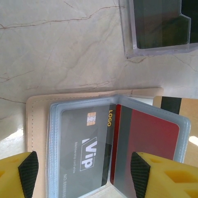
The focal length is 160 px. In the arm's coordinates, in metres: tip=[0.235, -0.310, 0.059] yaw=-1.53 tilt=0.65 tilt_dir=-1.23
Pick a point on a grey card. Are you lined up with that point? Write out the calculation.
Grey card: pixel (81, 144)
Spot straight below the gripper: (56, 136)
Offset right in the picture ≈ 0.021 m
Offset up in the picture ≈ -0.013 m
Picture right, in the arm's axes = (cos(yaw), sin(yaw)) = (cos(-1.53), sin(-1.53)) = (0.041, -0.999)
Picture up, in the arm's axes = (-sin(yaw), cos(yaw)) = (0.999, 0.041)
Move = offset right × picture right + offset up × picture up = 0.021 × (0.041, -0.999) + (-0.013) × (0.999, 0.041) = (-0.012, -0.022) m
Goal = tip + move = (0.235, -0.310) + (-0.012, -0.022) = (0.223, -0.332) m
Distance to move = √((-0.012)² + (-0.022)²) = 0.025 m
Lined up (within 0.02 m)? 0.025 ≥ 0.02, so no
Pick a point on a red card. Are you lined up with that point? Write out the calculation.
Red card: pixel (145, 138)
Spot straight below the gripper: (56, 136)
Offset right in the picture ≈ 0.058 m
Offset up in the picture ≈ -0.004 m
Picture right, in the arm's axes = (cos(yaw), sin(yaw)) = (cos(-1.53), sin(-1.53)) = (0.041, -0.999)
Picture up, in the arm's axes = (-sin(yaw), cos(yaw)) = (0.999, 0.041)
Move = offset right × picture right + offset up × picture up = 0.058 × (0.041, -0.999) + (-0.004) × (0.999, 0.041) = (-0.002, -0.058) m
Goal = tip + move = (0.235, -0.310) + (-0.002, -0.058) = (0.233, -0.368) m
Distance to move = √((-0.002)² + (-0.058)²) = 0.058 m
Lined up (within 0.02 m)? 0.058 ≥ 0.02, so no
